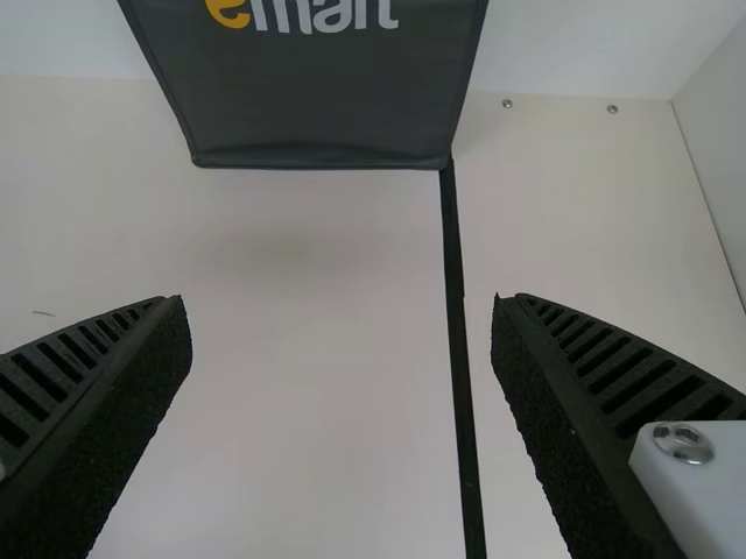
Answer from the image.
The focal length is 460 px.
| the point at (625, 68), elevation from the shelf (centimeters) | 4.7 |
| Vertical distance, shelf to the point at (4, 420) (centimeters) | 35.6 |
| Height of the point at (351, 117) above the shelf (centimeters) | 8.3 |
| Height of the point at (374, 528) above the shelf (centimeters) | 0.0 |
